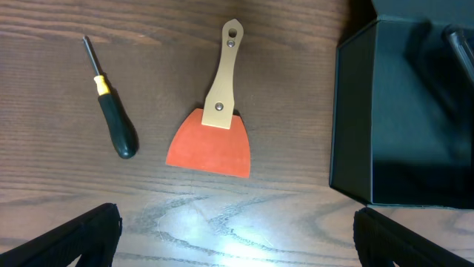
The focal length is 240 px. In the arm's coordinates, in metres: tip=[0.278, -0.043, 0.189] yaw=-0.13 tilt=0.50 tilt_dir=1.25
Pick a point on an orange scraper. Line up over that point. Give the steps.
Orange scraper: at (209, 147)
Going straight down, the gripper lands at: (221, 167)
Offset right in the picture ≈ -0.013 m
Offset up in the picture ≈ 0.023 m
Picture right, in the arm's axes = (cos(yaw), sin(yaw)) = (cos(-0.13), sin(-0.13)) = (0.992, -0.130)
Picture up, in the arm's axes = (-sin(yaw), cos(yaw)) = (0.130, 0.992)
Move = offset right * picture right + offset up * picture up = -0.013 * (0.992, -0.130) + 0.023 * (0.130, 0.992) = (-0.010, 0.025) m
Goal = tip + move = (0.278, -0.043) + (-0.010, 0.025) = (0.268, -0.018) m
Distance to move = sqrt((-0.010)^2 + 0.025^2) = 0.027 m
Lined up already (within 0.02 m)? 0.027 >= 0.02, so no
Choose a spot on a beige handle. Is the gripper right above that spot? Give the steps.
Beige handle: at (219, 99)
Going straight down, the gripper lands at: (221, 167)
Offset right in the picture ≈ -0.003 m
Offset up in the picture ≈ 0.080 m
Picture right, in the arm's axes = (cos(yaw), sin(yaw)) = (cos(-0.13), sin(-0.13)) = (0.992, -0.130)
Picture up, in the arm's axes = (-sin(yaw), cos(yaw)) = (0.130, 0.992)
Move = offset right * picture right + offset up * picture up = -0.003 * (0.992, -0.130) + 0.080 * (0.130, 0.992) = (0.007, 0.080) m
Goal = tip + move = (0.278, -0.043) + (0.007, 0.080) = (0.285, 0.037) m
Distance to move = sqrt(0.007^2 + 0.080^2) = 0.080 m
Lined up (within 0.02 m)? 0.080 >= 0.02, so no
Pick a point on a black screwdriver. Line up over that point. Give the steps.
Black screwdriver: at (121, 129)
Going straight down, the gripper lands at: (221, 167)
Offset right in the picture ≈ -0.112 m
Offset up in the picture ≈ 0.043 m
Picture right, in the arm's axes = (cos(yaw), sin(yaw)) = (cos(-0.13), sin(-0.13)) = (0.992, -0.130)
Picture up, in the arm's axes = (-sin(yaw), cos(yaw)) = (0.130, 0.992)
Move = offset right * picture right + offset up * picture up = -0.112 * (0.992, -0.130) + 0.043 * (0.130, 0.992) = (-0.106, 0.057) m
Goal = tip + move = (0.278, -0.043) + (-0.106, 0.057) = (0.172, 0.014) m
Distance to move = sqrt((-0.106)^2 + 0.057^2) = 0.120 m
Lined up already (within 0.02 m)? 0.120 >= 0.02, so no
